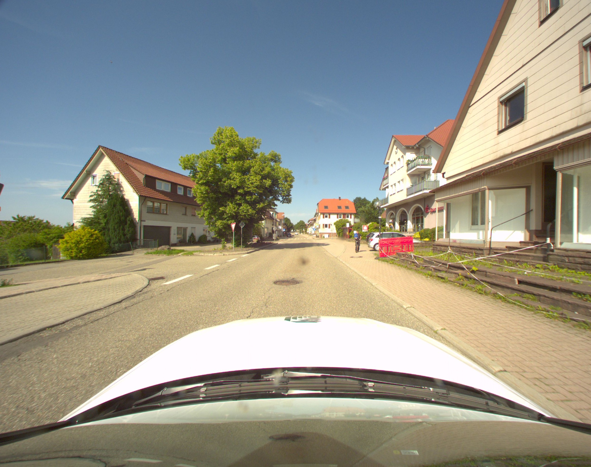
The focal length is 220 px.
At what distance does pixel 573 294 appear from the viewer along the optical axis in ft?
12.7

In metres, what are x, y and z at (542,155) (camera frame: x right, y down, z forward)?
(6.23, -1.93, 5.68)

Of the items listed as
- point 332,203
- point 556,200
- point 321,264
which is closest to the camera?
point 556,200

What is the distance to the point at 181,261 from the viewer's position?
14358 millimetres

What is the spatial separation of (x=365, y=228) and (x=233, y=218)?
1964 cm

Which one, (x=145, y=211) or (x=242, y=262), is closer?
(x=242, y=262)

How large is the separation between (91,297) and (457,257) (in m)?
11.9

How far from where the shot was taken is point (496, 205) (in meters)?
8.45

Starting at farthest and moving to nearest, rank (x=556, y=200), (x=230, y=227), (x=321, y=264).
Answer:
(x=230, y=227) → (x=321, y=264) → (x=556, y=200)

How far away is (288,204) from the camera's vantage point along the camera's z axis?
76.3ft

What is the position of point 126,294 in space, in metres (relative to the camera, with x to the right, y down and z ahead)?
(-4.62, 1.65, 5.90)

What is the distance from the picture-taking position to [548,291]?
4.23m

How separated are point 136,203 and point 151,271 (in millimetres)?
17379

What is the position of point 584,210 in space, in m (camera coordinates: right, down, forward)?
(7.49, -0.56, 5.81)

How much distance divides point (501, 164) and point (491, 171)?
4.91ft

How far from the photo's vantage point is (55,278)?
366 inches

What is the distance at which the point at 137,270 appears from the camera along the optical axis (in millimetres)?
10841

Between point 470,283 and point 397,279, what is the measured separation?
1.89m

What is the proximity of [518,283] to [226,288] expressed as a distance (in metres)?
7.21

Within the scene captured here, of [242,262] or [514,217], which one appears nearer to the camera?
[514,217]

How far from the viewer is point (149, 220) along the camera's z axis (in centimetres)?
2460

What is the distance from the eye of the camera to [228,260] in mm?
13953

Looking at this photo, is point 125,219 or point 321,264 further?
point 125,219
